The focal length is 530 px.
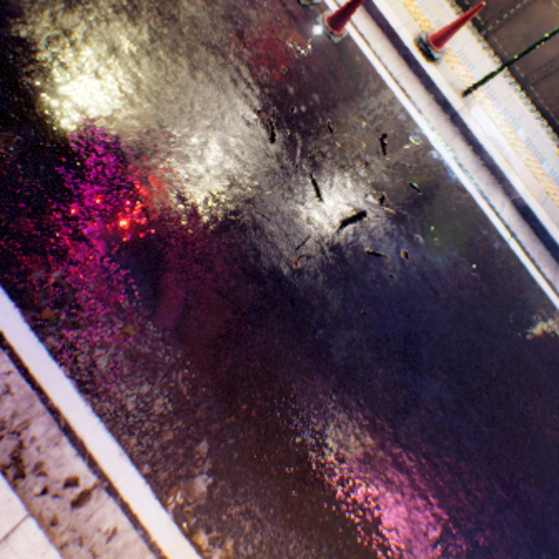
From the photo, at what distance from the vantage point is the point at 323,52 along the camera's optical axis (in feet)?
19.5

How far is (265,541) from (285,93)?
3.95m

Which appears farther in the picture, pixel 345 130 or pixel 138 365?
pixel 345 130

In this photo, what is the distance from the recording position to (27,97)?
3.87m

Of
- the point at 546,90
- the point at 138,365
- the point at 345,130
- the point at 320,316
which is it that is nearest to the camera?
the point at 138,365

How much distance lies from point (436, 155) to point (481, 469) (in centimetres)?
351

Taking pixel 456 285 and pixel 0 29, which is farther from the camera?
pixel 456 285

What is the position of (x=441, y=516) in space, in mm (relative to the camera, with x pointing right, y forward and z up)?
(1370, 4933, -1924)

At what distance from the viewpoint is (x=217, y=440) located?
4020 mm

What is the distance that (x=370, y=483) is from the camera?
15.2 feet

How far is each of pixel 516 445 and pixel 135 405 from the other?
3947 mm

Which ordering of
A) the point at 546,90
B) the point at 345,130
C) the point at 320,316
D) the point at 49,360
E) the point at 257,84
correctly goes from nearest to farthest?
the point at 49,360 < the point at 320,316 < the point at 257,84 < the point at 345,130 < the point at 546,90

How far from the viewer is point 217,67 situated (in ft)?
16.3

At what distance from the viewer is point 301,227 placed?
197 inches

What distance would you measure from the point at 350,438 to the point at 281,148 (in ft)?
8.72

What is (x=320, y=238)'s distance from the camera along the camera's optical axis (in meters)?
5.08

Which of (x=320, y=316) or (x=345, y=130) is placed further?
(x=345, y=130)

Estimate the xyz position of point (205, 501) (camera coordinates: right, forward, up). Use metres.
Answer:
(-0.49, 3.87, -1.41)

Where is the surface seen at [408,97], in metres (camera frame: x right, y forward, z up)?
(1.69, 6.62, 2.40)

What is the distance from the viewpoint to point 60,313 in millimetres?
3644

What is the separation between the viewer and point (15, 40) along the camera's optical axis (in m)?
3.93

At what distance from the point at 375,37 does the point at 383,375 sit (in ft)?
14.3

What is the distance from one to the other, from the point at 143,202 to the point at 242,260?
3.10 ft
